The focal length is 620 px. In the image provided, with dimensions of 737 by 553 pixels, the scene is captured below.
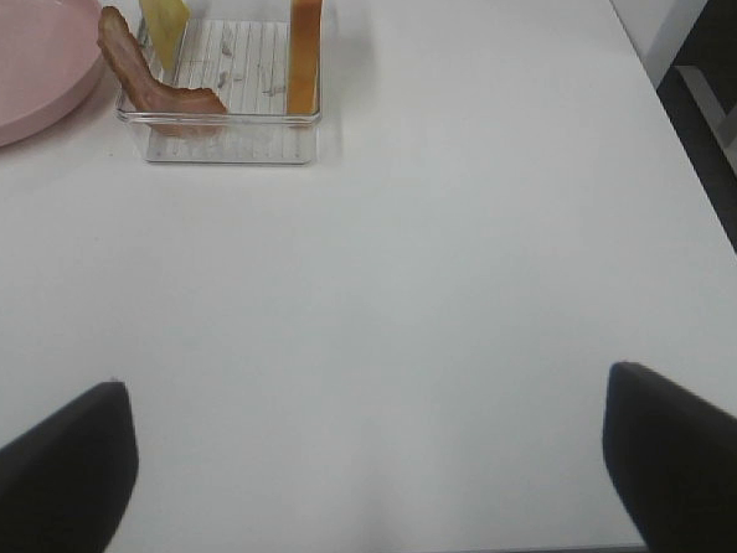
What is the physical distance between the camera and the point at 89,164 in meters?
0.431

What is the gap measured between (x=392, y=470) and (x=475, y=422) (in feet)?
0.179

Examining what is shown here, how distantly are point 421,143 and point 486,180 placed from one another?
2.29 inches

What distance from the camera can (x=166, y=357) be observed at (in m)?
0.356

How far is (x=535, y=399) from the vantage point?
36.0cm

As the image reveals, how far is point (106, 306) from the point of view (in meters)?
0.371

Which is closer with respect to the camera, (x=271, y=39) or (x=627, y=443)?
(x=627, y=443)

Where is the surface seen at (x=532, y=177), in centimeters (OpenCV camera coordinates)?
(12.1, -7.3, 45.7)

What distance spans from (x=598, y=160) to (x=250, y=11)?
32.2 centimetres

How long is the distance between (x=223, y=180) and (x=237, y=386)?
15.6cm

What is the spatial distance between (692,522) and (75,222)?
15.59 inches

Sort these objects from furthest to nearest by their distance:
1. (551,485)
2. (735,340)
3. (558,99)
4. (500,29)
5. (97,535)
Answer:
(500,29), (558,99), (735,340), (551,485), (97,535)

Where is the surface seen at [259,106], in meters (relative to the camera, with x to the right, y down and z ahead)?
(-0.084, -0.132, 0.476)

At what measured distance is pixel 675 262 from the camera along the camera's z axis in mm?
424

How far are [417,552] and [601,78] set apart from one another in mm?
409

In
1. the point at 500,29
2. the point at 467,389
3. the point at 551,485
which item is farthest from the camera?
the point at 500,29

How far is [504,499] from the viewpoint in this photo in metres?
0.329

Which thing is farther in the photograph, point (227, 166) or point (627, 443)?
point (227, 166)

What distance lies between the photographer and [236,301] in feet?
1.245

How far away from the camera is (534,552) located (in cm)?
31.7

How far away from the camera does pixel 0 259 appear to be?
38.4cm

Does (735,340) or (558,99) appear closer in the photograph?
(735,340)

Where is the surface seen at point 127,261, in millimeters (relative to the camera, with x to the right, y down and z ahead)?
(-152, -10, 390)
